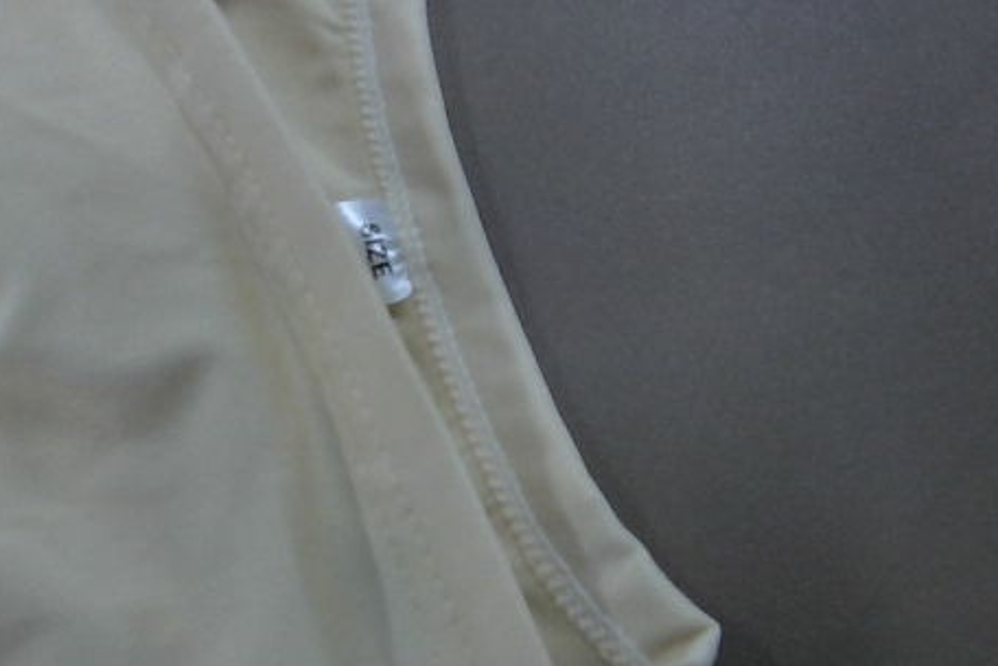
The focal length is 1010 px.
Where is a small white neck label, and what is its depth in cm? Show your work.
Position in the image: (377, 246)
Opposite edges: (357, 200), (407, 298)
Size in the image = sqrt((407 - 357)^2 + (298 - 200)^2) = 110 px
Actual size: about 2.1 cm
Distance from the camera = focal length * actual size / size in the image = 1010 * 2.1 / 110 = 19.3 cm
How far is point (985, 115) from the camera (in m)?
0.183
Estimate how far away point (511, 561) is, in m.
0.166
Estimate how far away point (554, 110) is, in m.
0.191
